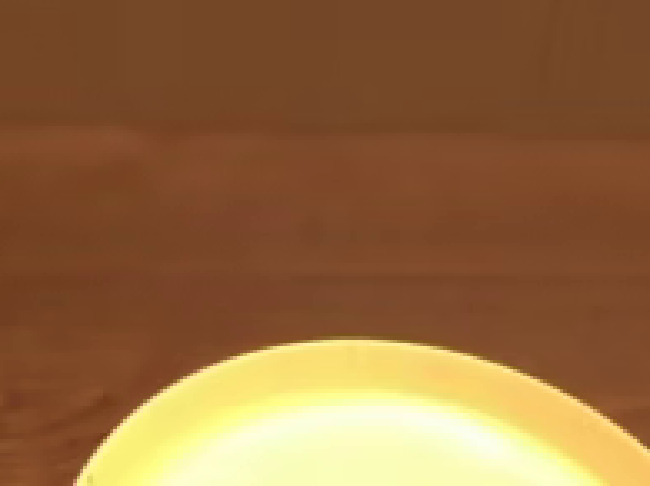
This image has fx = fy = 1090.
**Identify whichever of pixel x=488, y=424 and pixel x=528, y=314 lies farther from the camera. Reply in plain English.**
Of the pair pixel x=488, y=424 and pixel x=528, y=314, the one farther out is pixel x=528, y=314.

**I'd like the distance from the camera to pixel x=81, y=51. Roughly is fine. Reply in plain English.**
The z-distance from the camera to pixel x=81, y=51 is 23 inches.

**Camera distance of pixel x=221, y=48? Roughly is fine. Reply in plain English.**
Judging by eye, pixel x=221, y=48 is 23 inches from the camera.

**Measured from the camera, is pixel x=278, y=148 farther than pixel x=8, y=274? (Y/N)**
Y.

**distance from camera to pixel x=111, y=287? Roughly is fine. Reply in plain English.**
Measured from the camera, pixel x=111, y=287 is 18 inches away.

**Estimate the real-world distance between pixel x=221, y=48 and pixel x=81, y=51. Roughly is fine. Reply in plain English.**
Going straight from pixel x=221, y=48 to pixel x=81, y=51 covers 3 inches.

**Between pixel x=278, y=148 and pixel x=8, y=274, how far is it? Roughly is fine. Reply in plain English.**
As the crow flies, pixel x=8, y=274 to pixel x=278, y=148 is 7 inches.

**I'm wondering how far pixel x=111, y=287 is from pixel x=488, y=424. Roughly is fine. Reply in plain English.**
Pixel x=488, y=424 and pixel x=111, y=287 are 7 inches apart.

